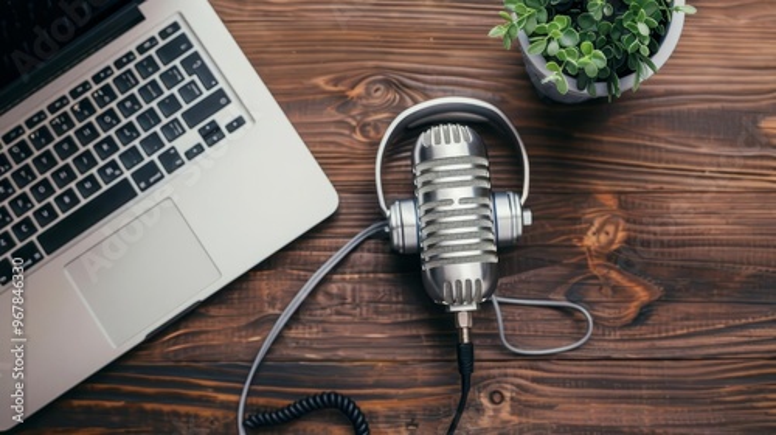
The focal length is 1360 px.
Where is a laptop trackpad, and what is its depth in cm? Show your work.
Pixel: (142, 272)
Edges: (90, 308), (194, 236)
Size in pixels = sqrt((194 - 90)^2 + (308 - 236)^2) = 126 px
Actual size ≈ 10.6 cm
Distance from the camera = focal length * actual size / size in pixels = 1360 * 10.6 / 126 = 114.4 cm
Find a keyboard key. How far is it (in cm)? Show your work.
Pixel: (86, 216)
Edges: (41, 246), (132, 187)
Size in pixels = sqrt((132 - 41)^2 + (246 - 187)^2) = 108 px
Actual size ≈ 9.1 cm
Distance from the camera = focal length * actual size / size in pixels = 1360 * 9.1 / 108 = 114.6 cm
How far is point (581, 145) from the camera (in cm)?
119.3
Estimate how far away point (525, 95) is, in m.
1.195
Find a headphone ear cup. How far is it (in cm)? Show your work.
Pixel: (509, 218)
Edges: (508, 191), (509, 246)
Size in pixels = sqrt((509 - 508)^2 + (246 - 191)^2) = 55 px
Actual size ≈ 4.5 cm
Distance from the camera = focal length * actual size / size in pixels = 1360 * 4.5 / 55 = 111.3 cm
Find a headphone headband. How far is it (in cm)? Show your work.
Pixel: (447, 115)
Edges: (382, 139), (511, 123)
Size in pixels = sqrt((511 - 382)^2 + (139 - 123)^2) = 130 px
Actual size ≈ 11.0 cm
Distance from the camera = focal length * actual size / size in pixels = 1360 * 11.0 / 130 = 115.1 cm
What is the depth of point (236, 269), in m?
1.153
